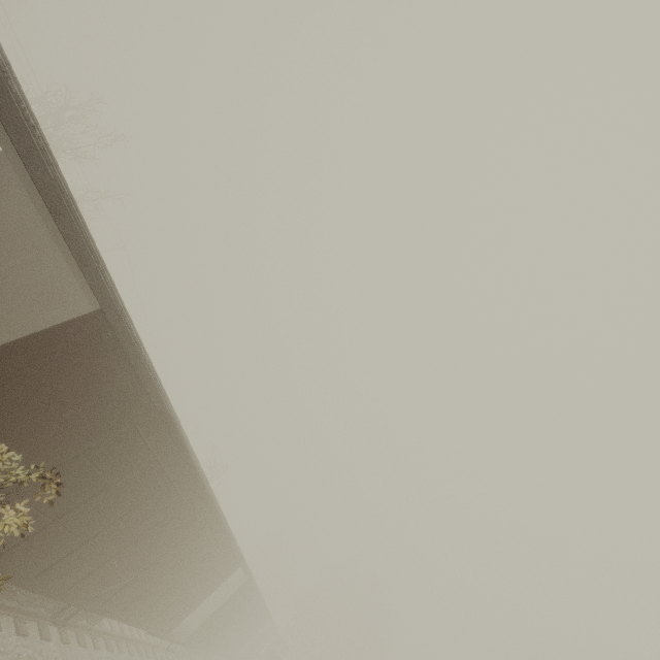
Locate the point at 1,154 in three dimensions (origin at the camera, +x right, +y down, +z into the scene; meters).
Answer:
(-5.56, -2.98, 5.59)

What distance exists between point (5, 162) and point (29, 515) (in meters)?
6.12

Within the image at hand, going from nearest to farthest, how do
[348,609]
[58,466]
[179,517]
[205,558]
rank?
[58,466], [179,517], [205,558], [348,609]

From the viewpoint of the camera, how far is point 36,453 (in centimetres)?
521

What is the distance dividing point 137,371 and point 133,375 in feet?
0.80

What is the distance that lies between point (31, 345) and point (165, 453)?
3.95 metres

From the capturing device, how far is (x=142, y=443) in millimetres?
6742

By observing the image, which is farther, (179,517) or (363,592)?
(363,592)

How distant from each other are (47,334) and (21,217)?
344 cm

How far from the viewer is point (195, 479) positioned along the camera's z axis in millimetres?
8656

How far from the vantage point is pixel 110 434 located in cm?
606

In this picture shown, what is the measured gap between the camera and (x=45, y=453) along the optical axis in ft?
17.5

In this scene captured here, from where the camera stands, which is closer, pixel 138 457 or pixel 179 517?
pixel 138 457

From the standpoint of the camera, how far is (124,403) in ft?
19.3

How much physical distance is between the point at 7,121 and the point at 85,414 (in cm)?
421

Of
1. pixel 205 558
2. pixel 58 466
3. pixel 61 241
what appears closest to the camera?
pixel 58 466

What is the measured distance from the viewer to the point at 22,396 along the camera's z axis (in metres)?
4.62

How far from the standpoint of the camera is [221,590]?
22047mm

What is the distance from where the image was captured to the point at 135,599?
991cm

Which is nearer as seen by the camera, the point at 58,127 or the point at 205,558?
the point at 205,558

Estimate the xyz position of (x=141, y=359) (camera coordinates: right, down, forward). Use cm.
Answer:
(-320, 50, 561)
